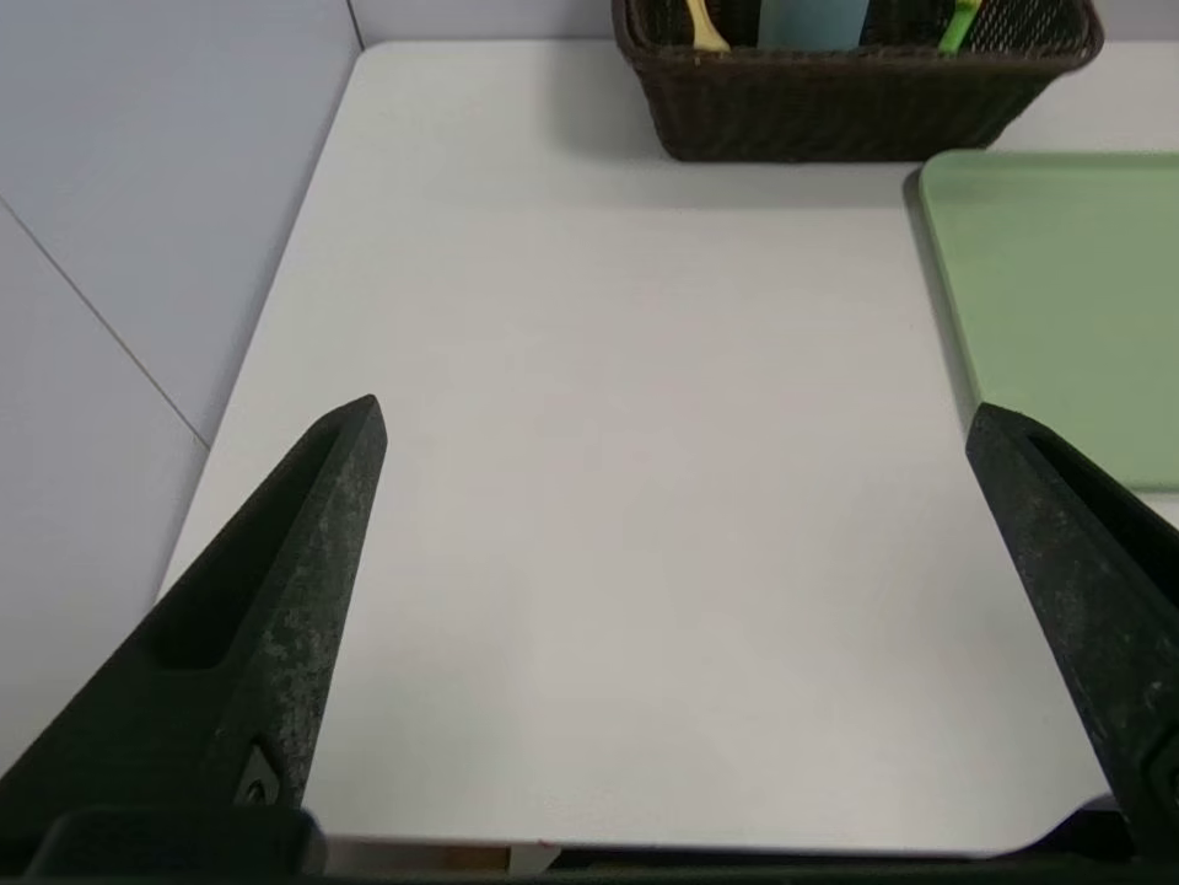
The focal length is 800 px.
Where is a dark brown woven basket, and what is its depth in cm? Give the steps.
Position in the image: (856, 103)
Opposite edges: (639, 81), (1053, 81)
Apparent size = 1053 − 639 = 414 px
Physical size ≈ 24.7 cm
Distance = focal length × physical size ÷ apparent size = 800 × 24.7 ÷ 414 = 47.7 cm
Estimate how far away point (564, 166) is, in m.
0.568
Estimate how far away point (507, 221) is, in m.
0.537
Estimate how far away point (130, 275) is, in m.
0.372
